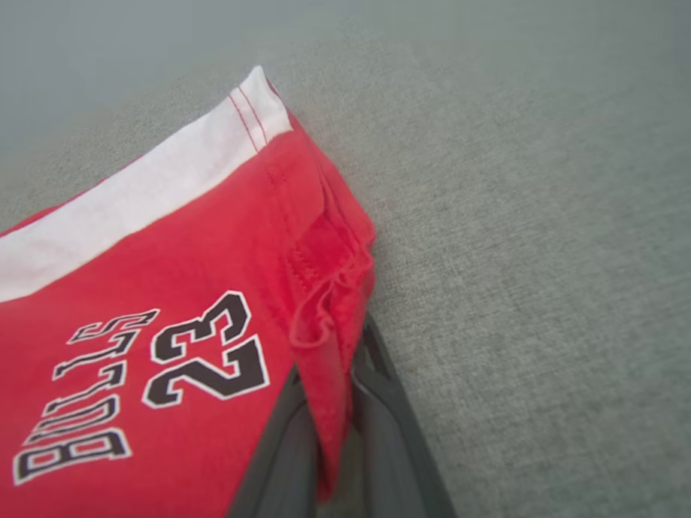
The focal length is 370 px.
**How far from the camera would you say pixel <631, 468> is? I need it in cm. Just the number.**
7.1

**What is the depth value of pixel <292, 161>? I need it in cm. Just the number.**
13.2

**Pixel <292, 161> to pixel <640, 513>, how far? I need it in cm. Just the number.**
13.0

**What is the depth value of pixel <640, 513>? I need it in cm. Just the number.**
6.7

**Out of pixel <528, 461> and pixel <74, 15>, which one is the farther away?**
pixel <74, 15>

**So how far away from us is pixel <487, 449> in this picture? I need it in cm. Just the number.**
8.1

